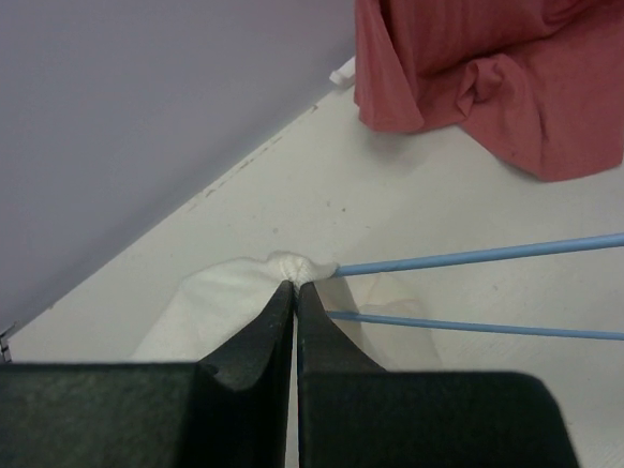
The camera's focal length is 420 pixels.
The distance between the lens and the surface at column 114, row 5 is 502 millimeters.
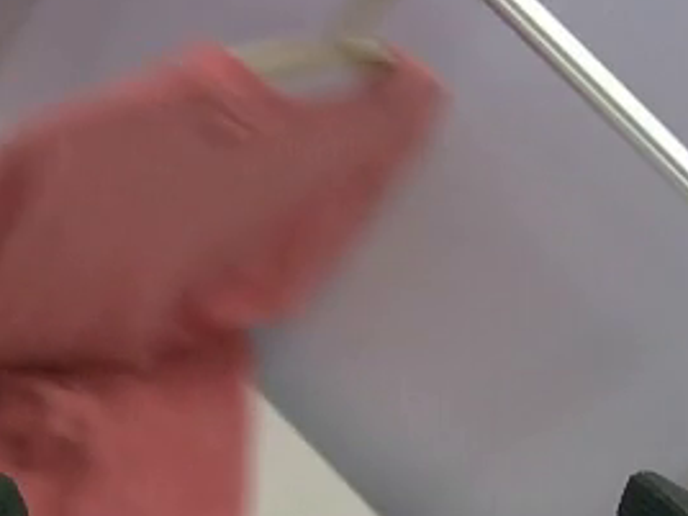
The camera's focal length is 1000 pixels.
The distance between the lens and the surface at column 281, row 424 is 915 millimeters.
